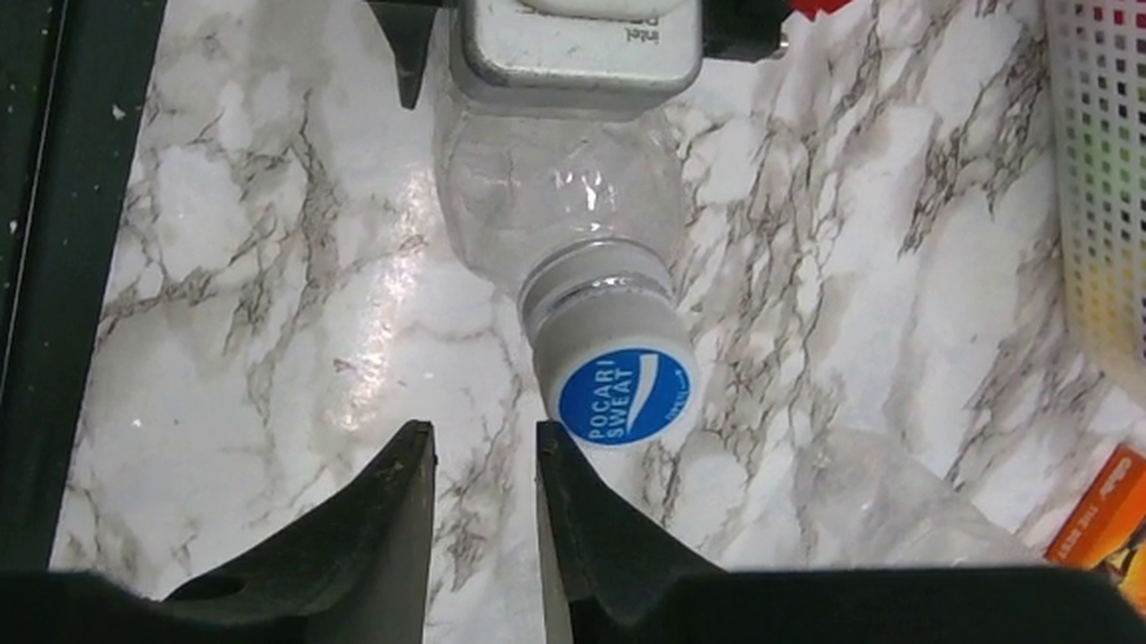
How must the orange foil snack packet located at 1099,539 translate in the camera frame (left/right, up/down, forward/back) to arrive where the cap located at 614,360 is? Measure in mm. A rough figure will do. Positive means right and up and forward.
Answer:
-372, 133, -377
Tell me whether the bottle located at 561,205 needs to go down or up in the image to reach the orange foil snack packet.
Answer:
down
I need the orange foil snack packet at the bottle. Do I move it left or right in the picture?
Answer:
left
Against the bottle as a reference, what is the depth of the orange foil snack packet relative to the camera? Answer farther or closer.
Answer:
farther
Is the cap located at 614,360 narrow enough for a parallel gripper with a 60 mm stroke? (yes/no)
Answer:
yes
